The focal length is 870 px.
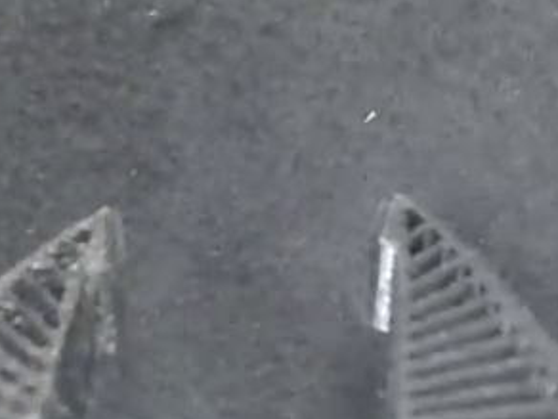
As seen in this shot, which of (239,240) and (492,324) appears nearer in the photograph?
(492,324)

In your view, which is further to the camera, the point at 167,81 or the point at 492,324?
the point at 167,81

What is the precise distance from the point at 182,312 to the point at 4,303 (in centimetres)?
4.3

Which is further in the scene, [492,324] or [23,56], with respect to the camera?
[23,56]

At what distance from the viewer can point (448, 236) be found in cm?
12.3

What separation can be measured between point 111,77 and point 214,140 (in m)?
0.020

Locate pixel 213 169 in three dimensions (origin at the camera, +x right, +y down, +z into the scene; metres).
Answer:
(-0.011, -0.007, 0.143)

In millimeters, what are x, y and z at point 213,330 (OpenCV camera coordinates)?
(-11, 20, 145)

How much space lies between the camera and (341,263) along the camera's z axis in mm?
146

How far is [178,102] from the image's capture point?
0.142 m

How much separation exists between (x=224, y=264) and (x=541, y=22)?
6.6 cm

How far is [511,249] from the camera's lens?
148 mm

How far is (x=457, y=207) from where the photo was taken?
0.147m

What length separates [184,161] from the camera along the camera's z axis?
0.143 metres

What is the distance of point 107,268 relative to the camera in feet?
0.394

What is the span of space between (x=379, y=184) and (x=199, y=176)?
0.097ft

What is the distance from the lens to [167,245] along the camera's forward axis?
0.143m

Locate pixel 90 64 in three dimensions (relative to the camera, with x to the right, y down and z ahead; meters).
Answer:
(-0.031, -0.024, 0.141)

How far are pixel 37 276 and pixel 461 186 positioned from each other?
0.071m

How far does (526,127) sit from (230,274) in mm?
54

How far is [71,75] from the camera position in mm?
140
